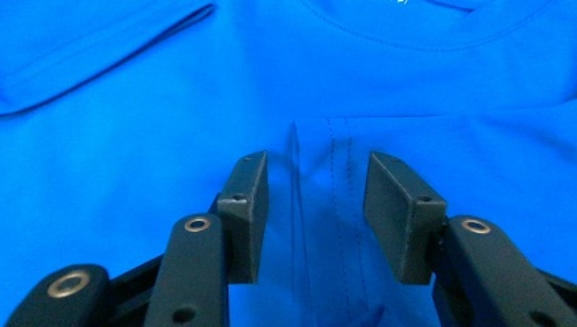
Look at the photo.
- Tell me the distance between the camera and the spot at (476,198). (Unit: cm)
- About 12.7 centimeters.
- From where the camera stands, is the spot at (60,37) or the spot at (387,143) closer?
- The spot at (387,143).
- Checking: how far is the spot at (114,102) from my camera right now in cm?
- About 13.3 centimeters.
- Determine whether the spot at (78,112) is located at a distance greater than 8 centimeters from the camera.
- Yes.
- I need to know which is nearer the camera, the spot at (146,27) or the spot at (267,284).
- The spot at (267,284).
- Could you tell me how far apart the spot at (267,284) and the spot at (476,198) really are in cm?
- About 9.6 centimeters.
